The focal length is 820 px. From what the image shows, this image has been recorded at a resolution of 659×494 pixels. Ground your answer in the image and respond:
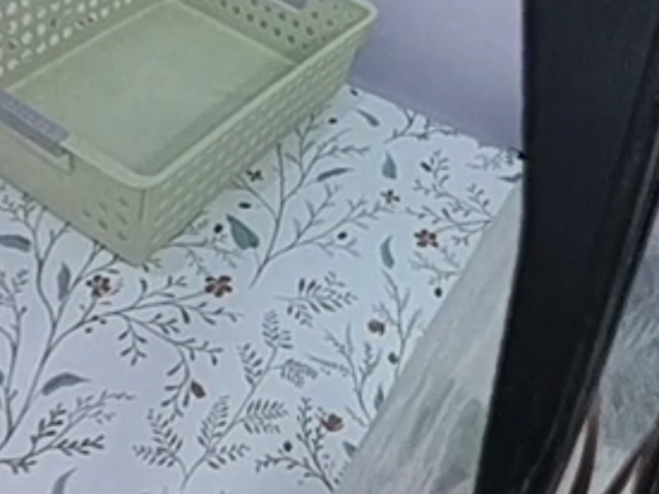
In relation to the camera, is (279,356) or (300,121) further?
(300,121)

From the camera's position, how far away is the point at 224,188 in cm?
56.6

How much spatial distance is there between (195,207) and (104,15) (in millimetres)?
227

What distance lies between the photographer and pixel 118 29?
2.214 feet

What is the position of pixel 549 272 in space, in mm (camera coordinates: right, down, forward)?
(19, 2, 69)

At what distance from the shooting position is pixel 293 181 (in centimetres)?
59.9

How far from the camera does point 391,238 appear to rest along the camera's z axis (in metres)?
0.584

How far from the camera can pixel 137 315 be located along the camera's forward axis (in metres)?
0.485

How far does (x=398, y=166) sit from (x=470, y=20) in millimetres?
156

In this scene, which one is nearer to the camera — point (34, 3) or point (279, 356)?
point (279, 356)

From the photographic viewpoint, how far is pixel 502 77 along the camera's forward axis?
0.711 meters

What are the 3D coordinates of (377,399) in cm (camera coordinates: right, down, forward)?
(2.8, 9.1, 48.3)

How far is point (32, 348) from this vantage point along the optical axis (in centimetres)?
45.1

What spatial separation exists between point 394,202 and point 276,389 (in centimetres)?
19.6

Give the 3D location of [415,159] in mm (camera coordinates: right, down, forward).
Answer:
(69, -70, 653)

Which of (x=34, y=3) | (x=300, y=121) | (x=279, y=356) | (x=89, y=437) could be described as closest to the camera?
(x=89, y=437)

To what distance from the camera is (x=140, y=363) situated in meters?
0.463

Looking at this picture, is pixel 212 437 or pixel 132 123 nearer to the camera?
pixel 212 437

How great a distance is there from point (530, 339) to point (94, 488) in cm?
37.9

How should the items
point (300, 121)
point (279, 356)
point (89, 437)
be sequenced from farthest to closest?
1. point (300, 121)
2. point (279, 356)
3. point (89, 437)

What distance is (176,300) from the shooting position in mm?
500

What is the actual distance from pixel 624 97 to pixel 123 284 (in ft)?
1.513

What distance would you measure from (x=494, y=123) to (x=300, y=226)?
262 millimetres
